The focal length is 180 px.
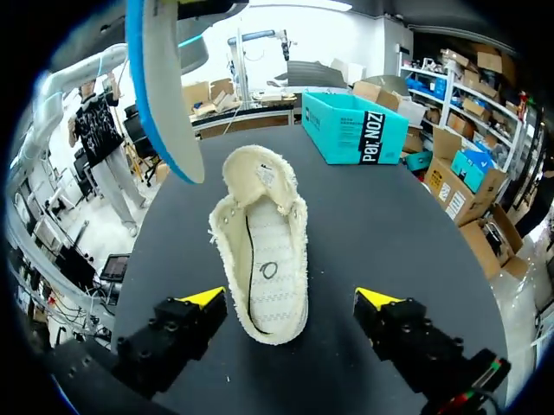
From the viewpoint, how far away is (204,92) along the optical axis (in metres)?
1.20

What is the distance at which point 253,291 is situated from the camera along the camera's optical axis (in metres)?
0.20

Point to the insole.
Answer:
(159, 94)

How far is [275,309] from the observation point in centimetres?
18.1

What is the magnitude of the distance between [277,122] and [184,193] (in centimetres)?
109.6

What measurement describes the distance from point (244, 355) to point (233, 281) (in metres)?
0.09

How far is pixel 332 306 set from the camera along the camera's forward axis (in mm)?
201

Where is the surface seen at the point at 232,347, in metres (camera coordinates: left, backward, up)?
(0.066, -0.166, -0.148)

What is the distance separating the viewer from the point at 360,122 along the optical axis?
34.5cm

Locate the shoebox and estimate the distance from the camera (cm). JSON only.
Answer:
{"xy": [354, 125], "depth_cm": 35.1}

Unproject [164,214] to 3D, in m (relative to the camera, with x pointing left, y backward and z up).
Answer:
(0.267, -0.325, 0.013)

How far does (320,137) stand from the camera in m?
0.45

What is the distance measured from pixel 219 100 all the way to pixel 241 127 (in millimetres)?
347

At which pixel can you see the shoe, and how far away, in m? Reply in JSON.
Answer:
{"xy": [264, 258], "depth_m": 0.223}

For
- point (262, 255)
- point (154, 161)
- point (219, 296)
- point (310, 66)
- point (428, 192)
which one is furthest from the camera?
point (310, 66)

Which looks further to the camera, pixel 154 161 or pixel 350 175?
pixel 154 161

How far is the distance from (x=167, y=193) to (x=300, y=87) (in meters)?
2.69

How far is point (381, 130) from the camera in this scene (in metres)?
0.36

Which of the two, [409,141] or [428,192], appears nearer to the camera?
[428,192]

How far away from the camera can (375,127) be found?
1.163ft
